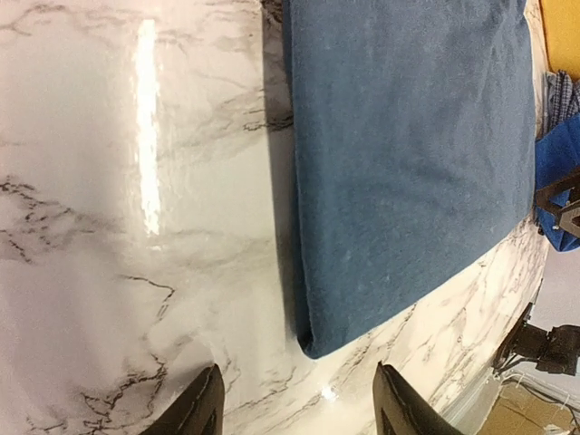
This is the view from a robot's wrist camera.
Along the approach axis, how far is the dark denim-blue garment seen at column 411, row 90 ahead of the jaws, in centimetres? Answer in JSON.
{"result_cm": 6.5}

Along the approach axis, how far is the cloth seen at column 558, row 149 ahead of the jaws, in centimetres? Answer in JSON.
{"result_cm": 22.0}

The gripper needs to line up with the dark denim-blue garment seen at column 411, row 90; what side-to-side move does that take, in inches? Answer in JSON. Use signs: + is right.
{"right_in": 1.9}

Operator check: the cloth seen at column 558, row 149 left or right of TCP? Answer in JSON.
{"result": "right"}

